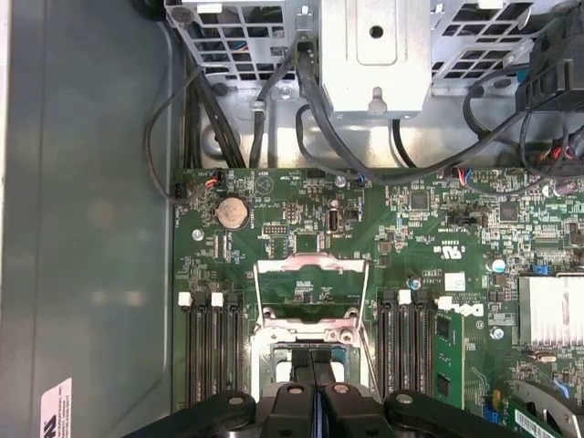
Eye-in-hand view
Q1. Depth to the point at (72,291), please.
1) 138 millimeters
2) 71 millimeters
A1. 1

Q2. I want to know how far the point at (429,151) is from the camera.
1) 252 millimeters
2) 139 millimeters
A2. 1

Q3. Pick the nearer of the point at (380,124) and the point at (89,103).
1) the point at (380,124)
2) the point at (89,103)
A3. 2

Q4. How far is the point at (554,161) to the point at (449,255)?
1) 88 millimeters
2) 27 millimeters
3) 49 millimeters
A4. 1

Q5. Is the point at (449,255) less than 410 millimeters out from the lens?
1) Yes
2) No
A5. 1

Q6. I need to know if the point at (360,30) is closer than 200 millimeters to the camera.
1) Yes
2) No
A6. 1

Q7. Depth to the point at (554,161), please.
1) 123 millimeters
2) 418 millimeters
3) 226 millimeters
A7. 3

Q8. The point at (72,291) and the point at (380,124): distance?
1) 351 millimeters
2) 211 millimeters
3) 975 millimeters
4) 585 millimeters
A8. 2

